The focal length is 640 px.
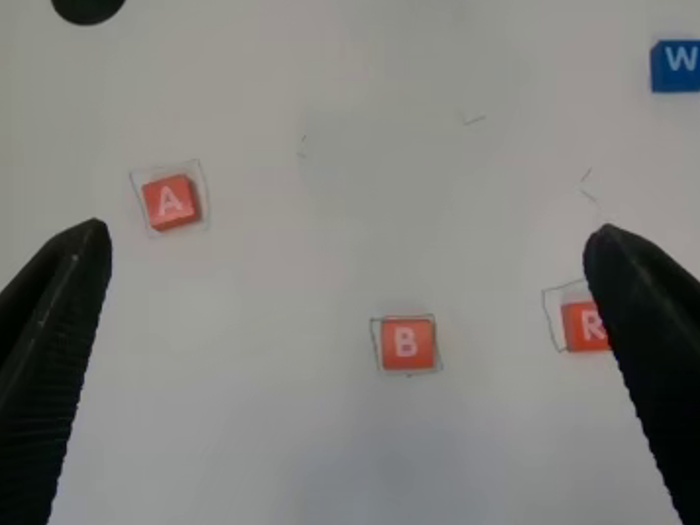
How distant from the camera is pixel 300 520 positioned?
387 mm

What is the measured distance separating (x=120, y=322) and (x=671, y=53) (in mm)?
394

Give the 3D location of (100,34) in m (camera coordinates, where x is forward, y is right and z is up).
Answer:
(0.438, -0.178, 0.163)

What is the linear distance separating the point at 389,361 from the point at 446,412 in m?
0.049

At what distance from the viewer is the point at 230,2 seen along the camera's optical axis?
0.441 meters

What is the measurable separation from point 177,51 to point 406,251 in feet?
0.696

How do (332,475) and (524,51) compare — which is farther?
(524,51)

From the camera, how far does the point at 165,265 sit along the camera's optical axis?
41.2 cm

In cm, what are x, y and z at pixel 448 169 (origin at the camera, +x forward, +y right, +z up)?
(42.3, 6.3, 6.1)

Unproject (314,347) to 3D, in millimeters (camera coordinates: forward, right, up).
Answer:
(404, -23, -54)

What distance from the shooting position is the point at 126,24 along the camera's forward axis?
43.9 cm

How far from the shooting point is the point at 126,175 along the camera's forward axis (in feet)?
1.383

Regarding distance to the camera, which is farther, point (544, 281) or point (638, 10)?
point (638, 10)

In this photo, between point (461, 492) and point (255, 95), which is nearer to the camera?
point (461, 492)

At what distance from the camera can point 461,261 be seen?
41.4cm

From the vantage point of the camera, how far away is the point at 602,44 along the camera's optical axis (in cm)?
43.8

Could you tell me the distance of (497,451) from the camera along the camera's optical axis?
15.56 inches

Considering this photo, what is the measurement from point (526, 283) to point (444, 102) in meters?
0.131

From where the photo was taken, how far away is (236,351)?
1.324 feet

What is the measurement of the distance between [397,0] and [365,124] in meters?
0.092

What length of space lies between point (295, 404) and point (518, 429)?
0.454ft
